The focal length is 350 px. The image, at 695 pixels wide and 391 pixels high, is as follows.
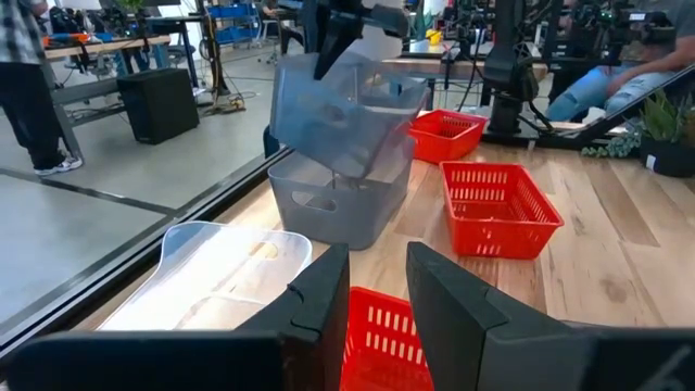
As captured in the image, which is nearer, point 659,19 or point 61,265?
point 659,19

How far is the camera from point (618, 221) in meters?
0.447

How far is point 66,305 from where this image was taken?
1.073 feet

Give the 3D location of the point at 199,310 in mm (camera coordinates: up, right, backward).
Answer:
(-106, -145, -335)

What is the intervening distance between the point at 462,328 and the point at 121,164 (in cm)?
313.1

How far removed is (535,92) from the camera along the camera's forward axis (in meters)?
0.651

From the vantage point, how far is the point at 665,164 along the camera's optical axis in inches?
21.15

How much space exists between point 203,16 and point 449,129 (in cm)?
366.0

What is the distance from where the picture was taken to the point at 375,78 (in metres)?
0.444

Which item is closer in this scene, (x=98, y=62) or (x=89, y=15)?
(x=89, y=15)

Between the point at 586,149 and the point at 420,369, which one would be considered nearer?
the point at 420,369

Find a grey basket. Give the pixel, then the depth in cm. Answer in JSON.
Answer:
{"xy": [342, 114], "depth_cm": 33.8}

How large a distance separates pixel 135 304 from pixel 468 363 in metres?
0.367

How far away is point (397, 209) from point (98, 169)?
9.364 feet

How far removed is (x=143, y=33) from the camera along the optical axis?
286.5cm

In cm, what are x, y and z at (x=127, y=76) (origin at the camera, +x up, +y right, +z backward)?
(94.4, -171.7, -268.6)

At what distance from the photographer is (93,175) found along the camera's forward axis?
2.490m

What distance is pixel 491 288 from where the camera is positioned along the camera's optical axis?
73mm
